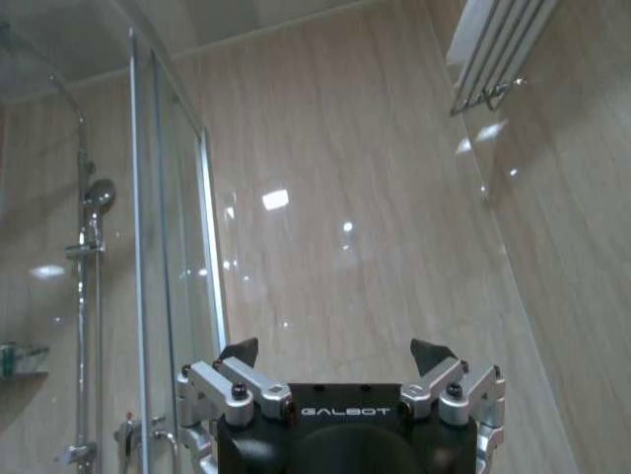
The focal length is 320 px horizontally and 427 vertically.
Comparing how far the towel rack at (499, 50) and the spot at (602, 103) are from the camera, the nearer is the spot at (602, 103).
Of the two, the spot at (79, 93) and the spot at (600, 61), the farther is the spot at (79, 93).
When the spot at (244, 263) and the spot at (552, 125) are compared by distance to the camera, the closer is the spot at (552, 125).
